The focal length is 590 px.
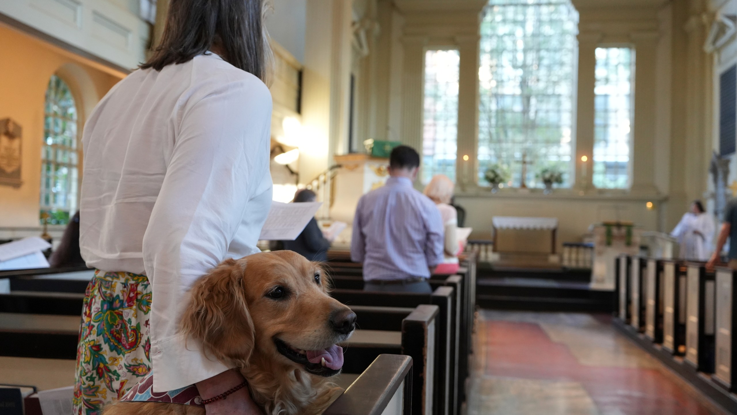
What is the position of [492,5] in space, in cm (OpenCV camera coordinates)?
(328, -533, 1551)

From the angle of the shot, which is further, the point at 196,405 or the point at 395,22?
the point at 395,22

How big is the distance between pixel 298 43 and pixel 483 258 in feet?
19.5

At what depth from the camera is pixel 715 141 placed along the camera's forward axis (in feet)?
43.2

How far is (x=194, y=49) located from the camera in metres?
1.12

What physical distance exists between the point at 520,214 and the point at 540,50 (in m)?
4.50

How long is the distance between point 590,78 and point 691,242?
5.30 m

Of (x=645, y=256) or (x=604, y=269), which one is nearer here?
(x=645, y=256)

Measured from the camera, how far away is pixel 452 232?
396 centimetres

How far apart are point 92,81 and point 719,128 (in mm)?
12784

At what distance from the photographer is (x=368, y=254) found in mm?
3389

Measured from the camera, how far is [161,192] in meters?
0.92

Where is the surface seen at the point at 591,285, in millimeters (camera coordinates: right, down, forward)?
(3698, 1293, 9758)

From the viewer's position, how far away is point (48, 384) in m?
1.67

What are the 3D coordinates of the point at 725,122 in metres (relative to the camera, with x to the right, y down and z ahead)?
(7.62, -1.82, 12.55)

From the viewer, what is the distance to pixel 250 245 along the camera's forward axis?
1.10m

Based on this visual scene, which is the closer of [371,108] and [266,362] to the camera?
[266,362]

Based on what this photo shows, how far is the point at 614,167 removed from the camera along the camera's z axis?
14.8 metres

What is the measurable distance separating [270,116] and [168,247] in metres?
0.35

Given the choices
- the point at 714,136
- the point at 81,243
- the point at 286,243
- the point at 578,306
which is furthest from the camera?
the point at 714,136

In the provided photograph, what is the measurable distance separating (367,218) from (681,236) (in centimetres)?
995

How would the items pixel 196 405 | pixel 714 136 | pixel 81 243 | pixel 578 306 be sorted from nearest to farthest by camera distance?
pixel 196 405
pixel 81 243
pixel 578 306
pixel 714 136

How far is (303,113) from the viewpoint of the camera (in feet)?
37.2
